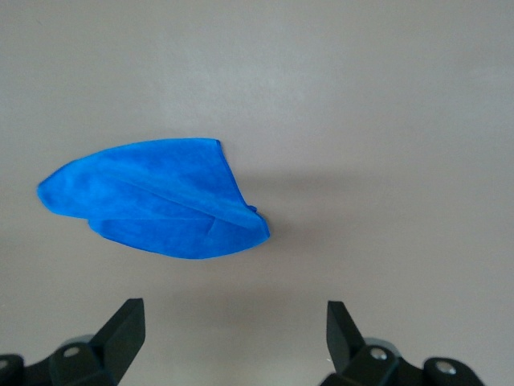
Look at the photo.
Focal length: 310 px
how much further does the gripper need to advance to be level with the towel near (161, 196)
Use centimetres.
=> 30.5
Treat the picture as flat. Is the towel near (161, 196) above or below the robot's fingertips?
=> above
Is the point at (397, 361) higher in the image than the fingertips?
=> no
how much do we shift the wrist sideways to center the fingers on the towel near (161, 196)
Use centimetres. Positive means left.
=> 13.1
